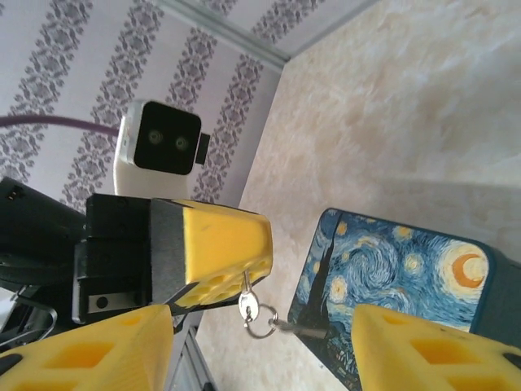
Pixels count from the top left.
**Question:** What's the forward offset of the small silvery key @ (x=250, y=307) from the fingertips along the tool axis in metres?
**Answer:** about 0.039 m

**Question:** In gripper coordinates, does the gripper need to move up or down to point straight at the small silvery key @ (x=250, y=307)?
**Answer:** down

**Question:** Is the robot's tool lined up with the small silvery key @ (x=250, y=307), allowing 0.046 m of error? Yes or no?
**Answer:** yes

